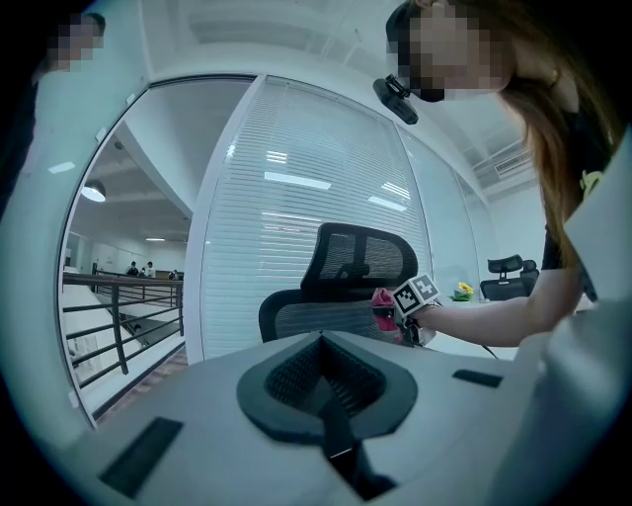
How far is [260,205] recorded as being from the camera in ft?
1.602

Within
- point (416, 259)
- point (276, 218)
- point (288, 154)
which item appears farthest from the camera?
point (288, 154)

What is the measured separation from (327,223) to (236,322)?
1.262 feet

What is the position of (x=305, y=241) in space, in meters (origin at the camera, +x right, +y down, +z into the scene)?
(-0.040, -0.042, 0.522)

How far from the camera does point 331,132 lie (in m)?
0.698

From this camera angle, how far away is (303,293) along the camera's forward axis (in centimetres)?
39.1

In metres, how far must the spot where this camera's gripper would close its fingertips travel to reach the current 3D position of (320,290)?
0.238

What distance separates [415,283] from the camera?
293 mm

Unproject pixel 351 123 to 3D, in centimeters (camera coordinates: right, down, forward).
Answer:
(22.7, -87.2, 79.2)

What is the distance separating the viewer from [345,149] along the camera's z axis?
70.1 cm

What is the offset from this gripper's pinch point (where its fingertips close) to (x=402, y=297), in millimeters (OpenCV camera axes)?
(190, 50, 200)

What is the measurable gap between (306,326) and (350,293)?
6.53 inches

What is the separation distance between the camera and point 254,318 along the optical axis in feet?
1.344

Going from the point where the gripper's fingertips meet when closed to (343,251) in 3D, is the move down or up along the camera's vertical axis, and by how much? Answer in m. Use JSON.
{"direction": "up", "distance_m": 0.058}

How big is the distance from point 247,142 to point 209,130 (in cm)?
219.9

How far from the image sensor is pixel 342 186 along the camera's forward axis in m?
0.636

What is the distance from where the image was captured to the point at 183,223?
3.178 metres

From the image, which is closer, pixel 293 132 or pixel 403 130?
pixel 293 132

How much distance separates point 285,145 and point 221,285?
2.047ft

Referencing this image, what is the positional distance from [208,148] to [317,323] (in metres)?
2.995

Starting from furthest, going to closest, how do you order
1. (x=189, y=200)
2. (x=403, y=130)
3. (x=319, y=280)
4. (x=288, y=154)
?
(x=189, y=200), (x=403, y=130), (x=288, y=154), (x=319, y=280)

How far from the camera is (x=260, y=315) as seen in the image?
0.319 m

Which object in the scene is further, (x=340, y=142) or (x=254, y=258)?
(x=340, y=142)

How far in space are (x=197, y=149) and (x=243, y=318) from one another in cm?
283.4

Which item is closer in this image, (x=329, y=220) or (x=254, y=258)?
(x=254, y=258)

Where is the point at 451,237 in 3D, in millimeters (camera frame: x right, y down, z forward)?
(1052, -123, 924)

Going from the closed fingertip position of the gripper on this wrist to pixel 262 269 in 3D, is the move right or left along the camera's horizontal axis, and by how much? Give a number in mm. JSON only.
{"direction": "left", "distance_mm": 181}
